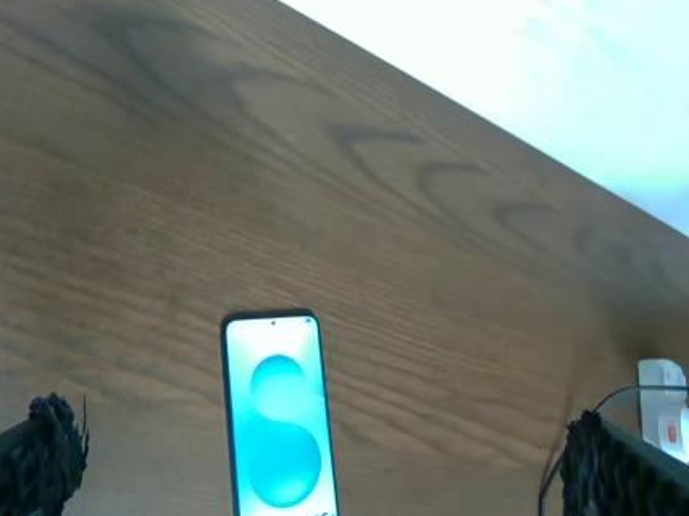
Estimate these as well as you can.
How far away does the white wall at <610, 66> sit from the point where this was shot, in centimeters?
49.6

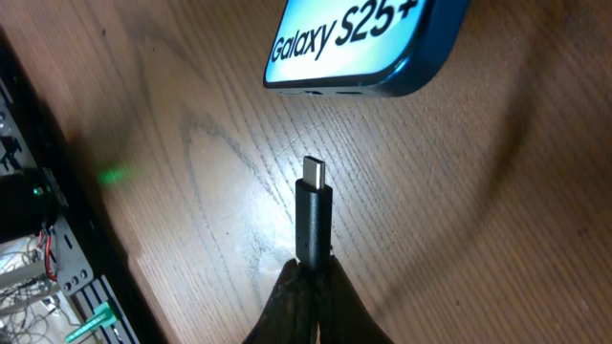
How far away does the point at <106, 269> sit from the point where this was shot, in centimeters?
30.6

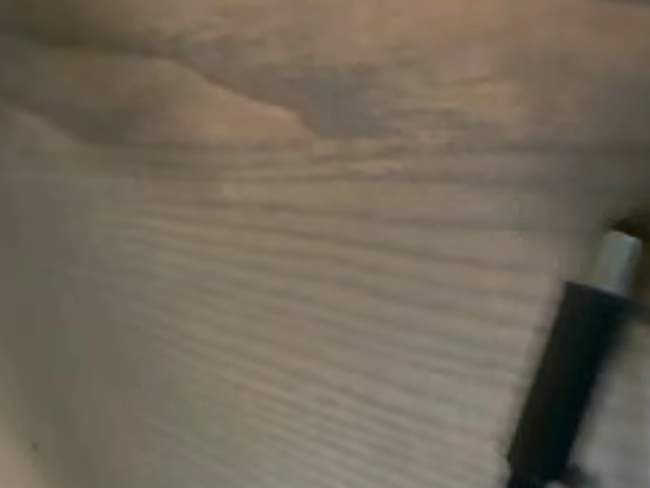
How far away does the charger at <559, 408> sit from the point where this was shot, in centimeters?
10.5

